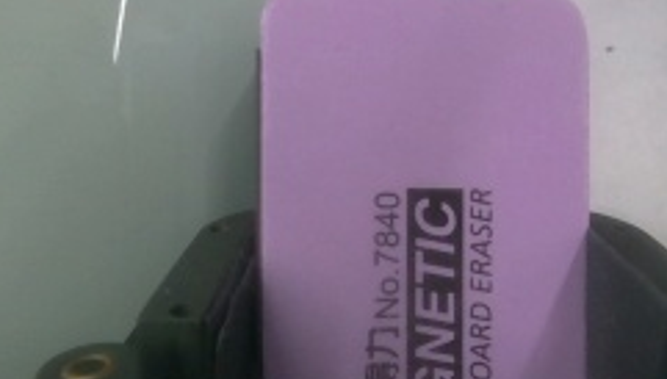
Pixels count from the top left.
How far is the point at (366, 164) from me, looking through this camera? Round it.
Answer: 8 cm
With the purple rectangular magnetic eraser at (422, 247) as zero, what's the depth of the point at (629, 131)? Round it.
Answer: 14 cm
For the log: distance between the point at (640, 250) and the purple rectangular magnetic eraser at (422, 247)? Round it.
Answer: 3 cm
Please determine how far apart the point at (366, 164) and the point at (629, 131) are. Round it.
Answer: 18 cm
